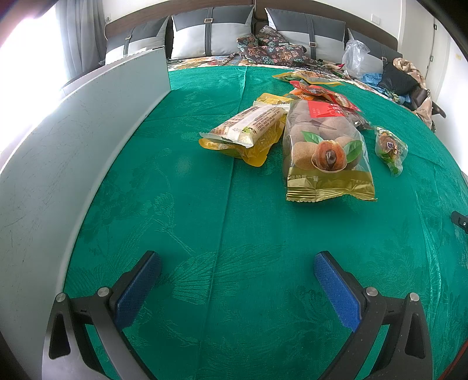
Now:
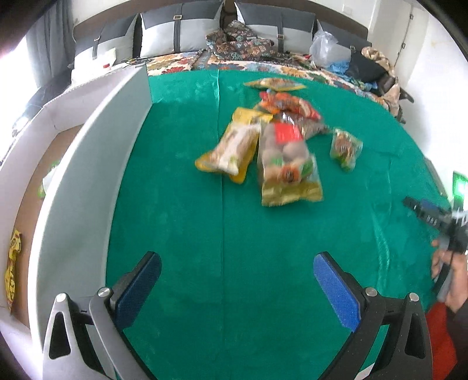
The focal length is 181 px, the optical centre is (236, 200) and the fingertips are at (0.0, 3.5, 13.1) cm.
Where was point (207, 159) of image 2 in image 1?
[214, 131]
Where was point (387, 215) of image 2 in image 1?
[439, 232]
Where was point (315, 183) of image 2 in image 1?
[365, 174]
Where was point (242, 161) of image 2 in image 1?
[262, 138]
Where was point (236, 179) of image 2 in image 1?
[252, 162]
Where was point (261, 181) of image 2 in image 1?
[288, 166]
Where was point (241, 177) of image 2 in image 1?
[259, 161]
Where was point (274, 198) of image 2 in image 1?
[305, 193]
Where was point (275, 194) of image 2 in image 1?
[307, 186]
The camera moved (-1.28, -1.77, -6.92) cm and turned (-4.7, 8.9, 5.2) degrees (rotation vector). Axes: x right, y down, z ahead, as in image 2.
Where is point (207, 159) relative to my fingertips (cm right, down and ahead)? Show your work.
Match in image 1: (214, 131)
Lens distortion: small
Without the rotation = (214, 131) rotated by (4.7, -8.9, -5.2) degrees = (176, 114)
Shift in y = 114 − 159 = -45 px
Pixels from centre = 114 − 200 = -86 px
Depth = (focal length × move down − pixels from centre × move ahead) / shift = (181 × (-1.77) − (-86) × (-6.92)) / (-45) = (-320.37 − 595.12) / (-45) = -915.49 / (-45) = 20.3 cm
Right of the camera = (x − centre x) × depth / focal length = (207 − 236) × 20.3 / 181 = -3.3 cm
Down from the camera = (y − centre y) × depth / focal length = (159 − 200) × 20.3 / 181 = -4.6 cm
From the fingertips = (right, down, depth) − fingertips = (-3.3, -4.6, 20.3) − (0.0, 3.5, 13.1) = (-3.3, -8.1, 7.2) cm
Would closing now pinch that exact spot? no
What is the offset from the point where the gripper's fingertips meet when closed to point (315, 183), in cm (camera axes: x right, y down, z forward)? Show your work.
Match in image 1: (365, 174)
Lens distortion: too large to triangulate
Estimated depth ≈ 19.2 cm
Right of the camera ≈ 9.0 cm
Down from the camera ≈ -1.9 cm
From the fingertips = (right, down, depth) − fingertips = (9.0, -1.9, 19.2) − (0.0, 3.5, 13.1) = (9.0, -5.4, 6.1) cm
Would closing now pinch that exact spot? no
